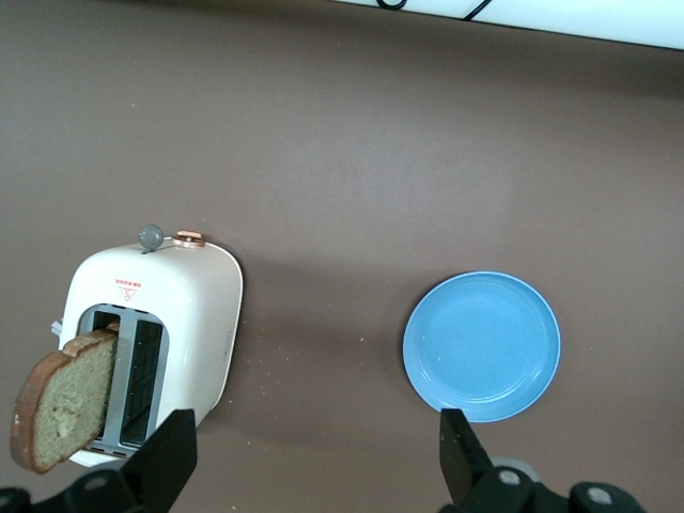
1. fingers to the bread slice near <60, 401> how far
Roughly 292mm
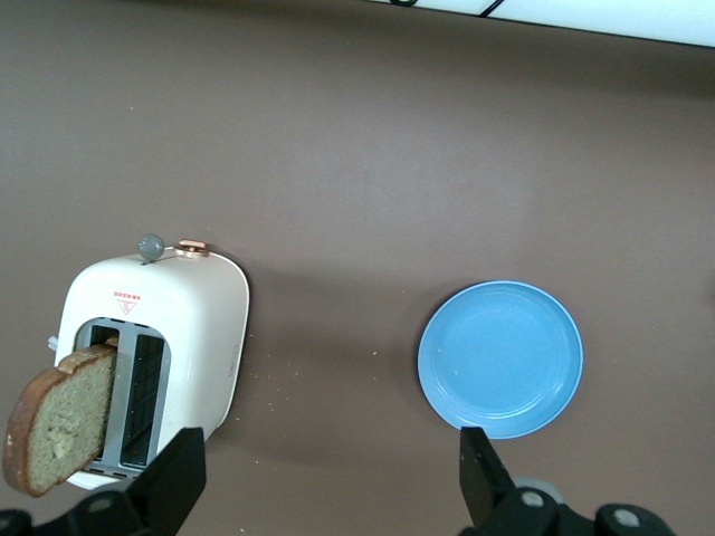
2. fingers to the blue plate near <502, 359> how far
Roughly 421mm
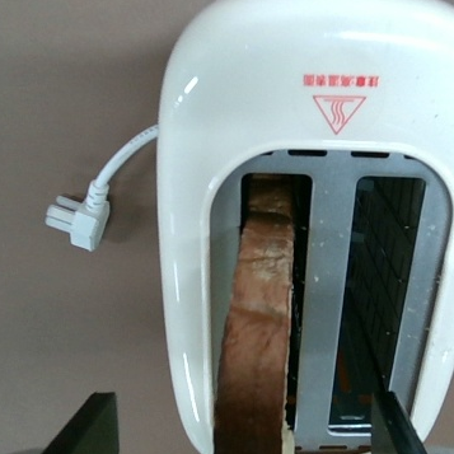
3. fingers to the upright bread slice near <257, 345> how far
Roughly 43mm
